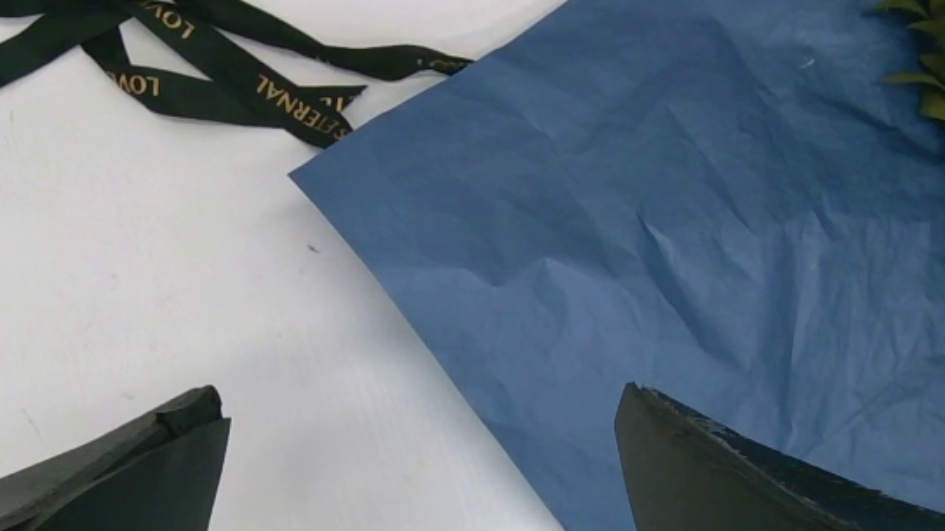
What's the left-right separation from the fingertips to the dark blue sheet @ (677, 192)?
right 128 millimetres

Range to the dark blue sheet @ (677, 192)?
about 348 millimetres

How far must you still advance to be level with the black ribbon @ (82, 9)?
about 304 millimetres

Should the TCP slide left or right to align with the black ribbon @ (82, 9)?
left

